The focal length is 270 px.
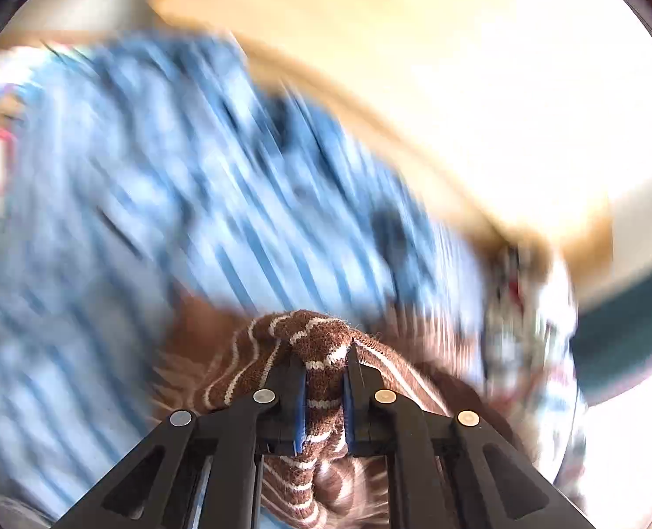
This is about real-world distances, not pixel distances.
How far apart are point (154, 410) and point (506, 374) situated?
573 millimetres

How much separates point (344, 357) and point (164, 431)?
68mm

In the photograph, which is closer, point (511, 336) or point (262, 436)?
point (262, 436)

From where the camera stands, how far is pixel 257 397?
0.072 meters

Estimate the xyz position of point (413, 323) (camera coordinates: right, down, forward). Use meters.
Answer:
(0.114, 0.076, 0.333)

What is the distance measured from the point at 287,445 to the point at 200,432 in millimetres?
25

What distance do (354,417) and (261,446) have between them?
0.028 meters

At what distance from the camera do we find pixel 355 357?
9.8cm

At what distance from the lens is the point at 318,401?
9.3 cm

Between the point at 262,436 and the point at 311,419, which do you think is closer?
the point at 262,436

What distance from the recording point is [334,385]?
0.307 ft

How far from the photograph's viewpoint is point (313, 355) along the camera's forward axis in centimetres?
9.5

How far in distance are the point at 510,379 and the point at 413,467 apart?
54.1cm

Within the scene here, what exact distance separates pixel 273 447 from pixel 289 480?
0.053 metres

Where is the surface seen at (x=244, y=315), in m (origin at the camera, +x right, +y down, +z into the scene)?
(-0.074, 0.046, 0.236)

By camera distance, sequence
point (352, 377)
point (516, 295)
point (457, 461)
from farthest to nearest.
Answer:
point (516, 295) > point (352, 377) > point (457, 461)

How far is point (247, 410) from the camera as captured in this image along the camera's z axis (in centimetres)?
6.6

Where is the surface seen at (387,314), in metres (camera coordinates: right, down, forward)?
(0.078, 0.063, 0.334)

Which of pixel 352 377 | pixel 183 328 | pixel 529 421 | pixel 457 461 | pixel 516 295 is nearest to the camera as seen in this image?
pixel 457 461

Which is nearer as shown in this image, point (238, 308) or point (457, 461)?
point (457, 461)

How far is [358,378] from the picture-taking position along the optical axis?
0.087m

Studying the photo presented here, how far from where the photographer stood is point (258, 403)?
0.229 ft

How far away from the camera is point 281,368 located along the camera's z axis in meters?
0.091
